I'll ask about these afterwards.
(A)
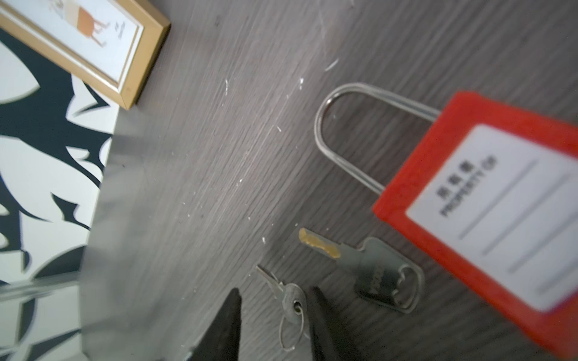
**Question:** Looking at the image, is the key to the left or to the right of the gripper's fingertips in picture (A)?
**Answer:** right

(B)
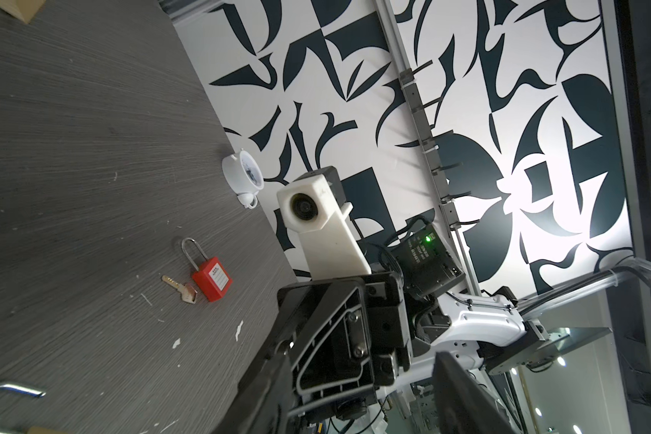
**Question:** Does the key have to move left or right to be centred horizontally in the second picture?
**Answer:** right

